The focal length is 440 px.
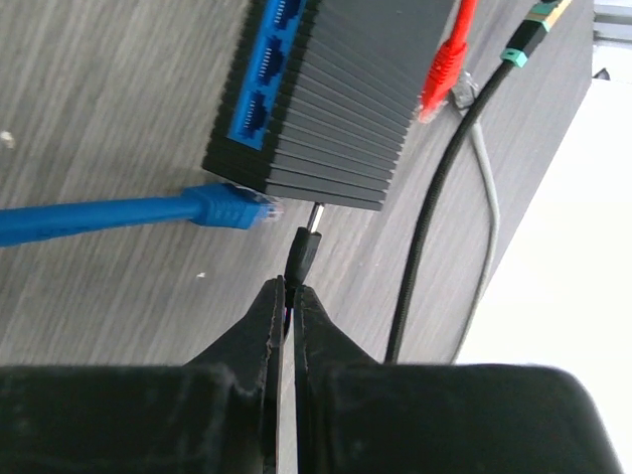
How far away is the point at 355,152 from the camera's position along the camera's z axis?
0.462ft

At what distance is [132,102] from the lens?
0.347 feet

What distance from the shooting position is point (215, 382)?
0.118 ft

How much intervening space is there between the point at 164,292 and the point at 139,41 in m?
0.07

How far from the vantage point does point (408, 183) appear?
0.784ft

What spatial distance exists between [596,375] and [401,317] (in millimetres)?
354

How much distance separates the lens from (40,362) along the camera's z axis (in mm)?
114

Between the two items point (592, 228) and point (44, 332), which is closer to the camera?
point (44, 332)

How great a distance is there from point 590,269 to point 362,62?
44.0 cm

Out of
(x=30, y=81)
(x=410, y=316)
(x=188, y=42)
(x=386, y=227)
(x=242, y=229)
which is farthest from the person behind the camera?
(x=410, y=316)

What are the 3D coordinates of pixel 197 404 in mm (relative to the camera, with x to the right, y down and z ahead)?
(-9, 13, 33)

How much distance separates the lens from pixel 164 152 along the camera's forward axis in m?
0.12

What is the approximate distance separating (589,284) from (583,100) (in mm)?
206

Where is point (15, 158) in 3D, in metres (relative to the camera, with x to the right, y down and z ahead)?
(-0.065, -0.017, 0.091)

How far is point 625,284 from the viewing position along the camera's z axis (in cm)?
44.7

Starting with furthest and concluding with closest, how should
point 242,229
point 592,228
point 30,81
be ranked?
1. point 592,228
2. point 242,229
3. point 30,81

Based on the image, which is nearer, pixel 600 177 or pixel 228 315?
pixel 228 315

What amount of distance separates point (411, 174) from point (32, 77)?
186 millimetres

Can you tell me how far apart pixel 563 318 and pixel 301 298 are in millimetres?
441

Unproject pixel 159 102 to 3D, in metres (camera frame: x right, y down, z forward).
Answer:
(-0.041, -0.035, 0.111)

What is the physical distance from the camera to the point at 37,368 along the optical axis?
33 mm

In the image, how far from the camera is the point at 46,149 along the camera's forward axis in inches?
3.73
